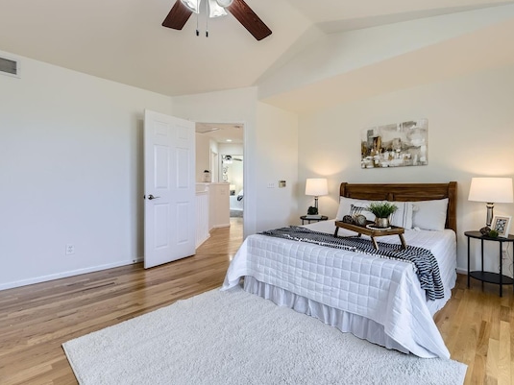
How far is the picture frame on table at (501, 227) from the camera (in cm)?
292.4
